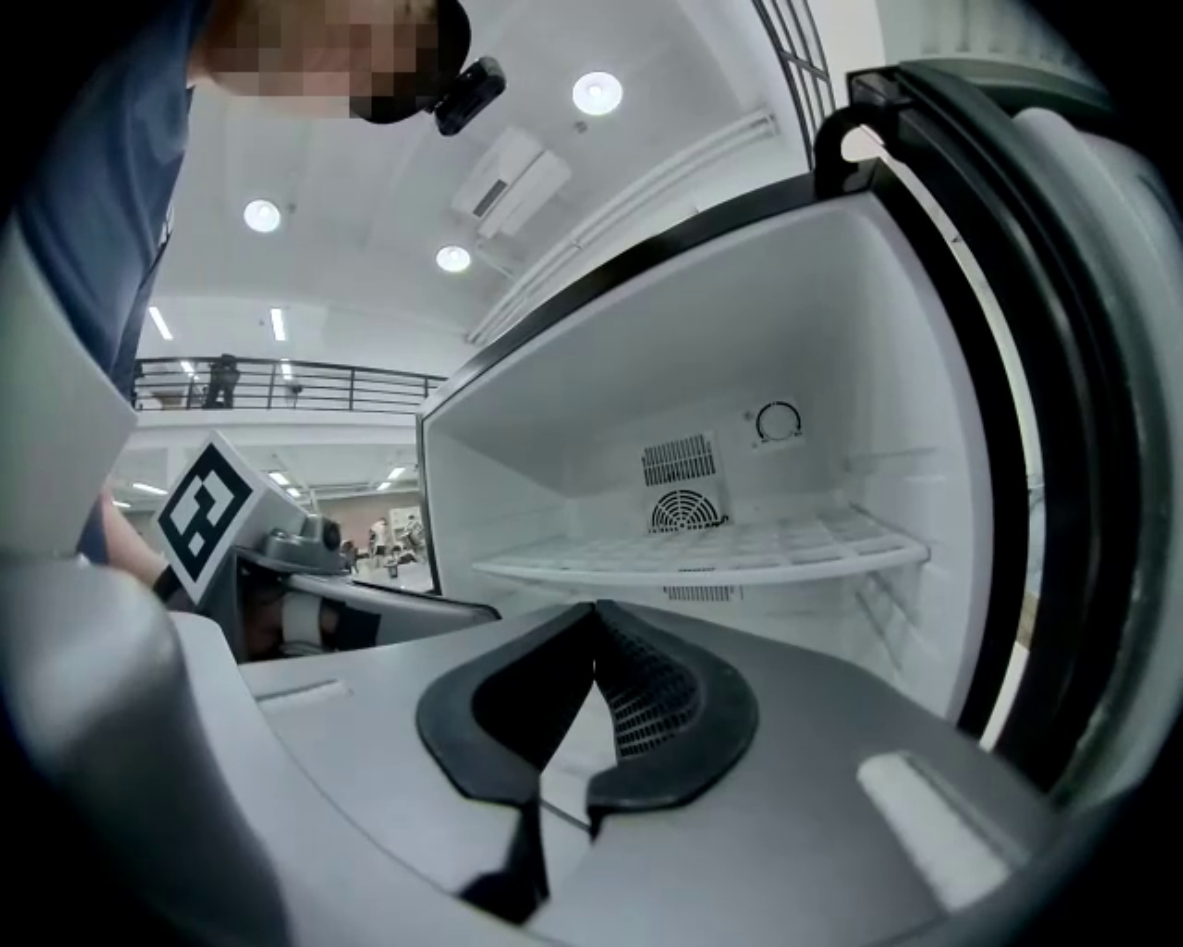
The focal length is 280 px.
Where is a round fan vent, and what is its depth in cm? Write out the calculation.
Position in the image: (679, 511)
Opposite edges: (653, 511), (716, 511)
Size in the image = 716 - 653 = 63 px
True size ≈ 7.5 cm
Distance from the camera = focal length * true size / size in the image = 280 * 7.5 / 63 = 33.3 cm
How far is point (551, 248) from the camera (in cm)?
341.5
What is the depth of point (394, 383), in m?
4.013
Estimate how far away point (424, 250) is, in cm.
336.8
